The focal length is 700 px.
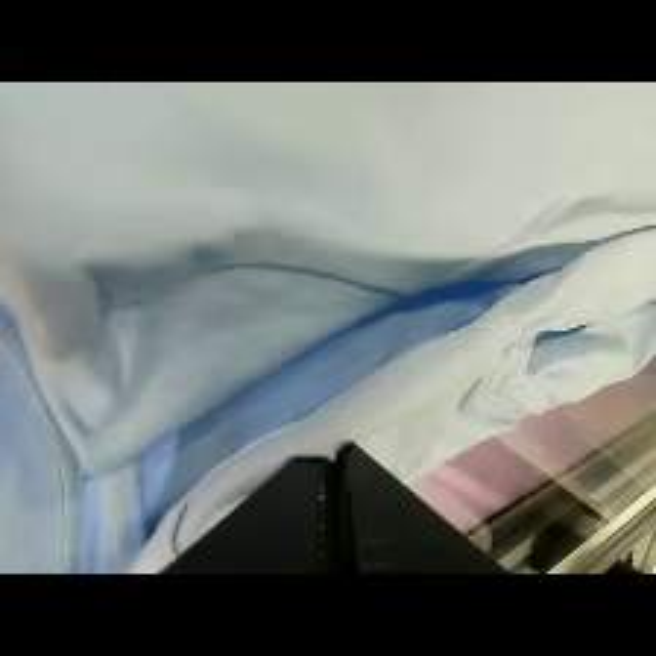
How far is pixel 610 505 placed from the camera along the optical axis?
27.83 inches
